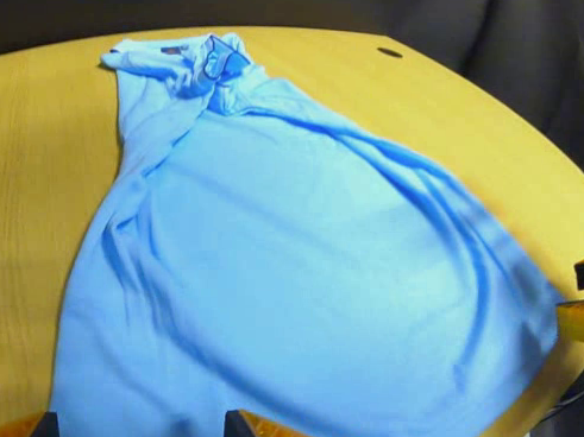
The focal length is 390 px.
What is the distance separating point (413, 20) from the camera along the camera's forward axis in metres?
0.773

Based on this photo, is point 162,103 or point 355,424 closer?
point 355,424

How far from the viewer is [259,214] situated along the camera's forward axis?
25.4 centimetres

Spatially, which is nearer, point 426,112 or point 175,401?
point 175,401

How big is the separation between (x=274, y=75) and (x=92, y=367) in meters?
0.435

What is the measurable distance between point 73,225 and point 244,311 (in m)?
0.129

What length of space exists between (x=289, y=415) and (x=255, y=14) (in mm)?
706

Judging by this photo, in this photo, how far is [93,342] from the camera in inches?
6.33

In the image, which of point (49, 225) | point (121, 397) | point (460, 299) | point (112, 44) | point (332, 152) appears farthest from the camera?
point (112, 44)

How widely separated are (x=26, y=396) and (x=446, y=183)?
35.2 cm

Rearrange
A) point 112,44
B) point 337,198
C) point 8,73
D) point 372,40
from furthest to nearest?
point 372,40, point 112,44, point 8,73, point 337,198

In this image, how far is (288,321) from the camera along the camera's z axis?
0.200 metres

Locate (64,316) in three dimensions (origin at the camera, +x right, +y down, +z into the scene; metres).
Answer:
(-0.116, 0.059, 0.166)

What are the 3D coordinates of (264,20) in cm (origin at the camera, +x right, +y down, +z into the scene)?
(-1.3, -42.8, 65.0)

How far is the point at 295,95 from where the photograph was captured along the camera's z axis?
0.385m

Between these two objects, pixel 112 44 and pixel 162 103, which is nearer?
pixel 162 103

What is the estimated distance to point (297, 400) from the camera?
0.553 ft

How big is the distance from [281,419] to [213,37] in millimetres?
426

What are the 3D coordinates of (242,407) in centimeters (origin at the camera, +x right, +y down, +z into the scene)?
(-1.7, 10.1, 16.1)

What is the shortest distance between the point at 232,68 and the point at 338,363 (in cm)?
32.7

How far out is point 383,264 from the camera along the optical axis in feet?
0.814

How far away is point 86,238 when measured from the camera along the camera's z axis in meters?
0.206

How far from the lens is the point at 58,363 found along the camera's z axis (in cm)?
14.7
